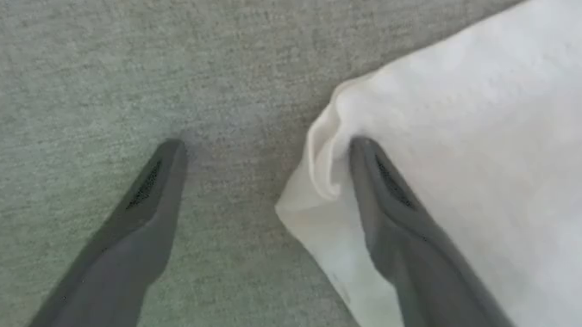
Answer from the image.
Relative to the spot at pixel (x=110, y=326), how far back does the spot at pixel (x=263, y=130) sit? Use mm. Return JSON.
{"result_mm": 26}
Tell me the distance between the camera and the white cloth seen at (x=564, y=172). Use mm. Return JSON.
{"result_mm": 103}
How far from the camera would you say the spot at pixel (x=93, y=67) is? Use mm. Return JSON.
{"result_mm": 86}
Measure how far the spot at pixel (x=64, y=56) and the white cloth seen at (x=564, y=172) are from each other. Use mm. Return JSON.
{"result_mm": 117}
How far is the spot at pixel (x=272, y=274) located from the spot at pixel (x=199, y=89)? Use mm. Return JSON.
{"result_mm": 49}
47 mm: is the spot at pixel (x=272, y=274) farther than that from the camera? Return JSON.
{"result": true}
